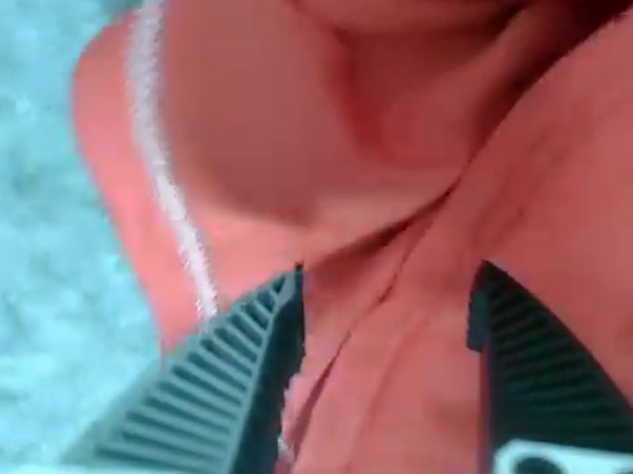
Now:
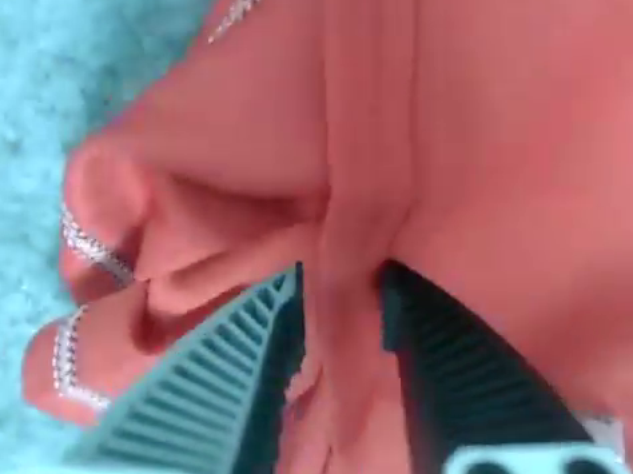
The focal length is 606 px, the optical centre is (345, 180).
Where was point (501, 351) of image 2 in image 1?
on the gripper
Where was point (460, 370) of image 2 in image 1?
on the gripper
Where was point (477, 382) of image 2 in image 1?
on the gripper
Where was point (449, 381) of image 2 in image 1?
on the gripper
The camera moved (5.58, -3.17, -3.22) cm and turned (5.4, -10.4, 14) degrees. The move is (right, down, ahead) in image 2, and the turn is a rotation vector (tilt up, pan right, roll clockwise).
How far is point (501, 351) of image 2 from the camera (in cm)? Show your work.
Match in image 1: it moves with the camera, so can't triangulate
Depth ≈ 10.2 cm
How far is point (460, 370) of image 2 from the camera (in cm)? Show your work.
Match in image 1: it moves with the camera, so can't triangulate
Depth ≈ 9.8 cm
